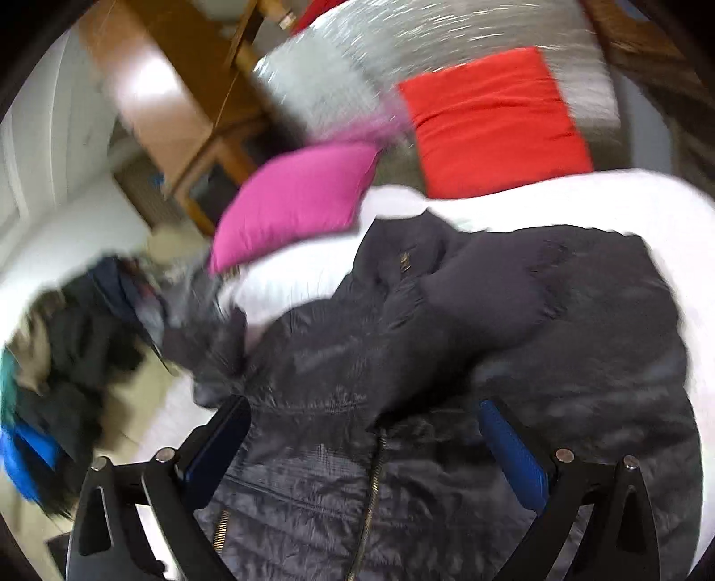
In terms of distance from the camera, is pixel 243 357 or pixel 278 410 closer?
pixel 278 410

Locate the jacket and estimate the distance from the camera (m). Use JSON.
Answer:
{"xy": [447, 380], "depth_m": 0.213}

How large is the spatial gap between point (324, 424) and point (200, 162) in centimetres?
86.5

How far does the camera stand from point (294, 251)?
0.52 meters

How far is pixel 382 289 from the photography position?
368mm

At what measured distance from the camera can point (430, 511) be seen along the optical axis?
0.15m

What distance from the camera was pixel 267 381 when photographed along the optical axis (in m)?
0.35

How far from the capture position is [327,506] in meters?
0.19

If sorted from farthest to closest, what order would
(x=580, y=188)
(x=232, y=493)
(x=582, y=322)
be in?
(x=580, y=188) > (x=232, y=493) > (x=582, y=322)

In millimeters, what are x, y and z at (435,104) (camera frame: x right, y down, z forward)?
(176, -499, 499)

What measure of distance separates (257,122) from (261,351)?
2.500ft

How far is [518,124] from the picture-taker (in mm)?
398

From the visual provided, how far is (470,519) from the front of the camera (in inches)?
5.22

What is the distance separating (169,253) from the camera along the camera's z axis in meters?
0.77

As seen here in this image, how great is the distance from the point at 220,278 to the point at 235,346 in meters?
0.29

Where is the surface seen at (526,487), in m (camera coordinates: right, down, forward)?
(0.052, 0.055, 0.062)

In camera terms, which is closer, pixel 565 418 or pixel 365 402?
pixel 565 418

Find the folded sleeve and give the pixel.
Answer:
[492,286]

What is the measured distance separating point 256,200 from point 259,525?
0.56m
